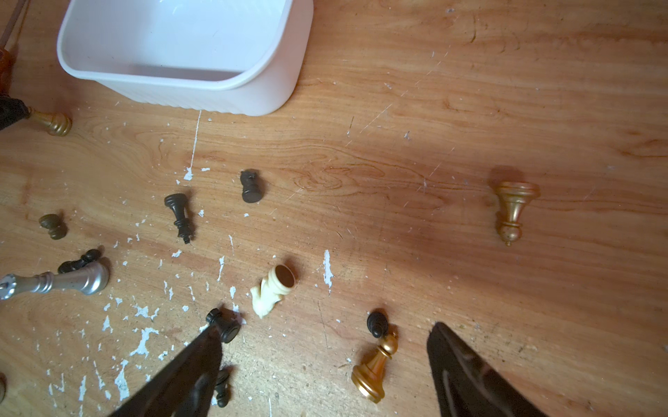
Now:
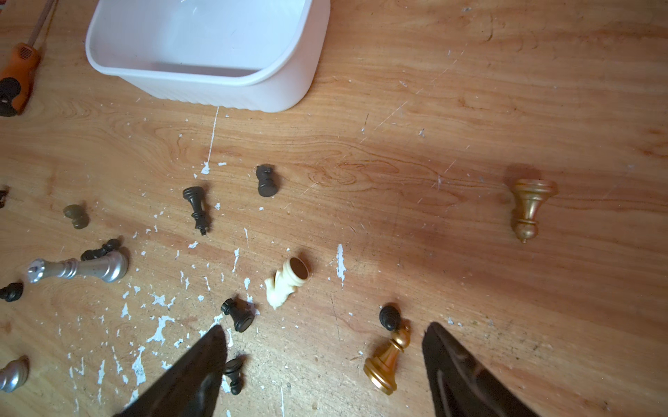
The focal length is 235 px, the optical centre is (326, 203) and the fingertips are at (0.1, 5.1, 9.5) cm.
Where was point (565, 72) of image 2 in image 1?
[547, 74]
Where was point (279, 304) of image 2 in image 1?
[266, 313]
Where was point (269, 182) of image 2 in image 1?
[254, 188]
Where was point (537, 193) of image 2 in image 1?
[520, 196]
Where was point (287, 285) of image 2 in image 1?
[273, 293]
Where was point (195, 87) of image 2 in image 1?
[175, 91]
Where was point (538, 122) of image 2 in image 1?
[520, 123]
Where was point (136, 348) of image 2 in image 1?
[119, 362]
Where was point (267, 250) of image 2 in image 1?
[253, 257]
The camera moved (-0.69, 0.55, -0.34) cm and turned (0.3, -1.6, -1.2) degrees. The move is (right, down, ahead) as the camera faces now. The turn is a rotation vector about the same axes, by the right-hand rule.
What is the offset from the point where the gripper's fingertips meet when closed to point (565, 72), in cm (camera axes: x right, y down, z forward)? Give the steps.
In image 1: (547, 74)
Lens distortion: small
Corrected for the turn = (547, 74) rotated by (-0.3, 1.6, 1.2) degrees = (562, 77)
Shift in y = 77 - 72 = 5 px, too small to triangulate
Depth ≈ 18.9 cm
Right of the camera ≈ 19.4 cm
Down from the camera ≈ -9.9 cm
Offset = (right, down, depth) - fingertips = (19.4, -9.9, 18.9) - (0.1, 5.1, 9.5) = (19.3, -15.0, 9.4) cm
Between the fingers? no
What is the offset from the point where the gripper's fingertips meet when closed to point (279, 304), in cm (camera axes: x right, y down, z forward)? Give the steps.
In image 1: (266, 313)
Lens distortion: small
Corrected for the turn = (266, 313) rotated by (-0.3, 1.6, 1.2) degrees = (271, 313)
Shift in y = 313 - 304 = 9 px, too small to triangulate
Depth ≈ 20.4 cm
Right of the camera ≈ -4.1 cm
Down from the camera ≈ 8.2 cm
Offset = (right, down, depth) - fingertips = (-4.1, 8.2, 20.4) - (0.1, 5.1, 9.5) = (-4.2, 3.1, 10.9) cm
Between the fingers? no
